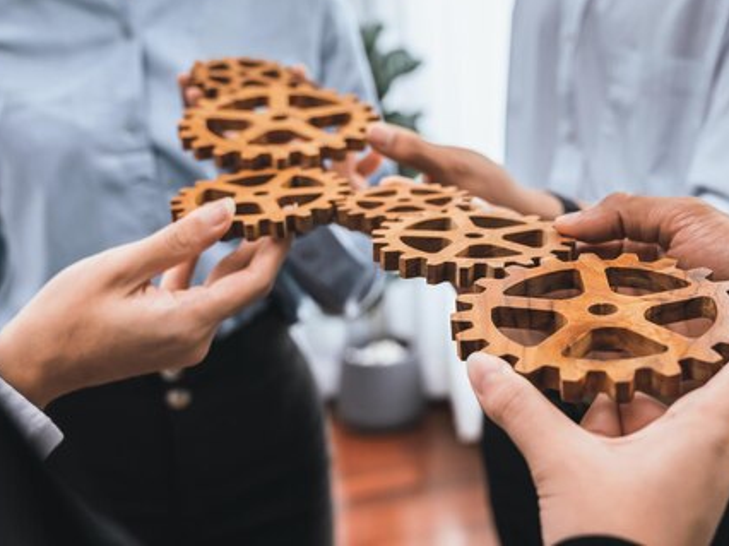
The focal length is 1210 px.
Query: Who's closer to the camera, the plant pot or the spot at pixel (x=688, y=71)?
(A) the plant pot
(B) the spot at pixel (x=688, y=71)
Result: (B) the spot at pixel (x=688, y=71)
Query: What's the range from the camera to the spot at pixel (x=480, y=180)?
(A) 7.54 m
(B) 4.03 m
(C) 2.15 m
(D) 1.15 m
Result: (D) 1.15 m
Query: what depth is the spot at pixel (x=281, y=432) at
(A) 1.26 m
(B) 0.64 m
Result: (A) 1.26 m
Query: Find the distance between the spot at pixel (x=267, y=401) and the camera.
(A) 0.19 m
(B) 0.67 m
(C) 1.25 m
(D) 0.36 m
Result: (C) 1.25 m
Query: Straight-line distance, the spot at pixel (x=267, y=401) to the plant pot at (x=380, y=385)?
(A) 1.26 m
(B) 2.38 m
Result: (A) 1.26 m
